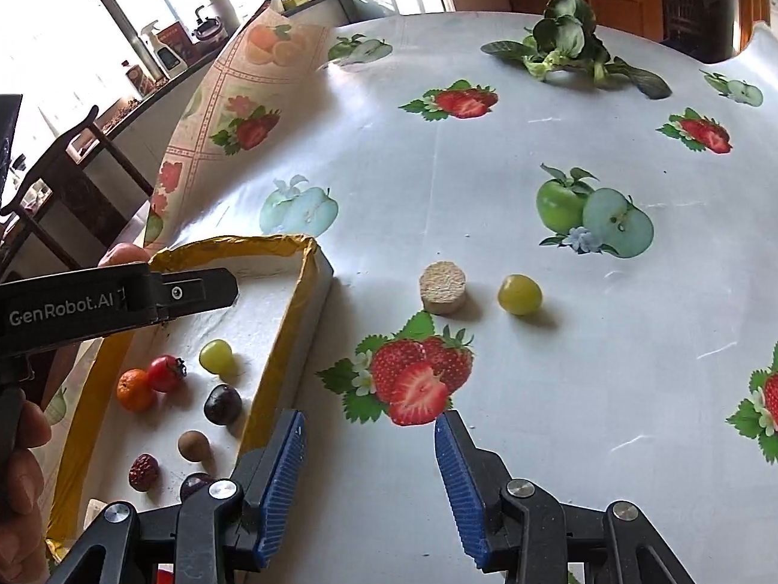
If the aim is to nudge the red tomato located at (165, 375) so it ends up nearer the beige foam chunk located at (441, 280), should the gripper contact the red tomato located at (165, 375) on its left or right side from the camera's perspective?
left

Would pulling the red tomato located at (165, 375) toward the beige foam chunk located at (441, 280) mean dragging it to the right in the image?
yes

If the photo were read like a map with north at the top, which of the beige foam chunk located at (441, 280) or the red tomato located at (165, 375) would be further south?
the red tomato

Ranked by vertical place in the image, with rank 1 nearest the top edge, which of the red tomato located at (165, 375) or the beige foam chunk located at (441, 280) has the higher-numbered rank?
the red tomato

